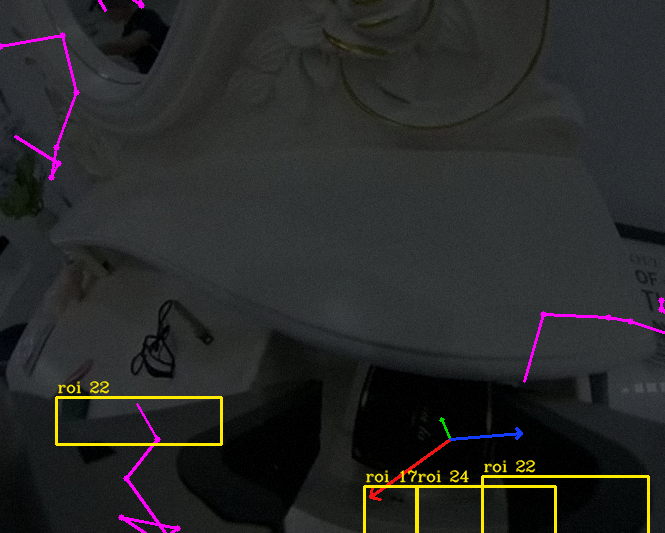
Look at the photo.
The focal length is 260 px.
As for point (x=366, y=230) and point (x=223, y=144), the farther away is point (x=223, y=144).
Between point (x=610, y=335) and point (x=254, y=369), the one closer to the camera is point (x=610, y=335).
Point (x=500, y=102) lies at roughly 0.108 m from the camera.
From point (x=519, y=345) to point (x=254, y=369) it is 0.116 m.
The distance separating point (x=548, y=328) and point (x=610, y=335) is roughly 0.025 m.
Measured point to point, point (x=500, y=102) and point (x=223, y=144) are 0.234 m apart.
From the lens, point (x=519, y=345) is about 0.069 m away.
